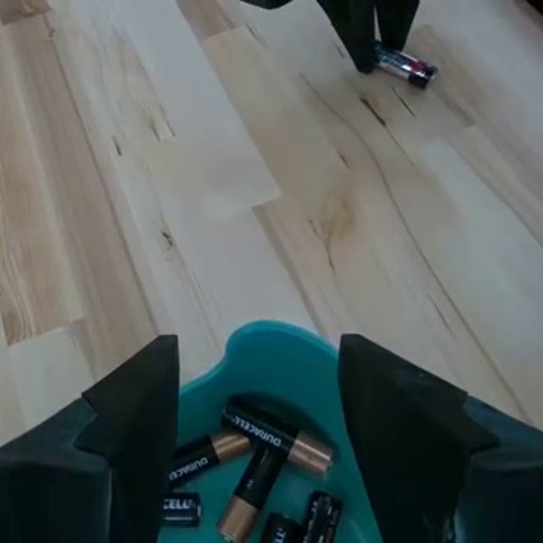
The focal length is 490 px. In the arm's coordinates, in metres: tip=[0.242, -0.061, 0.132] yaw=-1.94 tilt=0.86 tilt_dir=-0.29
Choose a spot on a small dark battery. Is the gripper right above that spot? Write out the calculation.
Small dark battery: at (180, 504)
Going straight down, the gripper lands at: (257, 447)
Offset right in the picture ≈ -0.035 m
Offset up in the picture ≈ -0.023 m
Picture right, in the arm's axes = (cos(yaw), sin(yaw)) = (cos(-1.94), sin(-1.94)) = (-0.361, -0.933)
Picture up, in the arm's axes = (-sin(yaw), cos(yaw)) = (0.933, -0.361)
Move = offset right × picture right + offset up × picture up = -0.035 × (-0.361, -0.933) + (-0.023) × (0.933, -0.361) = (-0.009, 0.041) m
New position = tip + move = (0.242, -0.061) + (-0.009, 0.041) = (0.233, -0.020) m
Distance to move = √((-0.009)² + 0.041²) = 0.042 m
Lined up (within 0.02 m)? 0.042 ≥ 0.02, so no
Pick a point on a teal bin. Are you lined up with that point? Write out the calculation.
Teal bin: at (278, 364)
Going straight down, the gripper lands at: (257, 447)
Offset right in the picture ≈ 0.009 m
Offset up in the picture ≈ 0.025 m
Picture right, in the arm's axes = (cos(yaw), sin(yaw)) = (cos(-1.94), sin(-1.94)) = (-0.361, -0.933)
Picture up, in the arm's axes = (-sin(yaw), cos(yaw)) = (0.933, -0.361)
Move = offset right × picture right + offset up × picture up = 0.009 × (-0.361, -0.933) + 0.025 × (0.933, -0.361) = (0.020, -0.017) m
New position = tip + move = (0.242, -0.061) + (0.020, -0.017) = (0.262, -0.078) m
Distance to move = √(0.020² + (-0.017)²) = 0.026 m
Lined up (within 0.02 m)? 0.026 ≥ 0.02, so no
